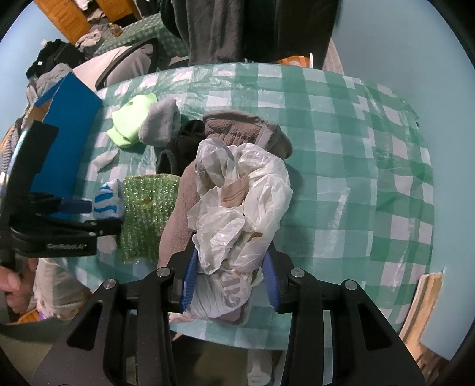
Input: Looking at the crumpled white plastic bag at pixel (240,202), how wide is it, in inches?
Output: around 1.9 in
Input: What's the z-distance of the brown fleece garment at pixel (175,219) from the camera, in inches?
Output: around 6.0 in
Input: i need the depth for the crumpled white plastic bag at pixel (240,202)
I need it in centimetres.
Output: around 9.8 cm
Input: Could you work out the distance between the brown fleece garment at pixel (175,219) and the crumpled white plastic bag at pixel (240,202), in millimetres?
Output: around 77 mm
